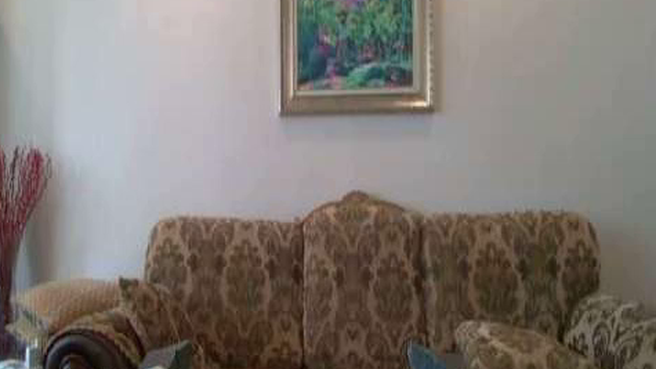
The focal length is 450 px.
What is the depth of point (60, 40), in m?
2.454
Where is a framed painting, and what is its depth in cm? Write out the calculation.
Pixel: (357, 6)
Opposite edges: (282, 31), (431, 28)
Size in pixels = √((431 − 282)² + (31 − 28)²) = 149 px
Physical size ≈ 76.0 cm
Distance = focal length × physical size ÷ size in pixels = 450 × 76.0 ÷ 149 = 229.5 cm
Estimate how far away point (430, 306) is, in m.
1.921
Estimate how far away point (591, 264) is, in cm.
187.6
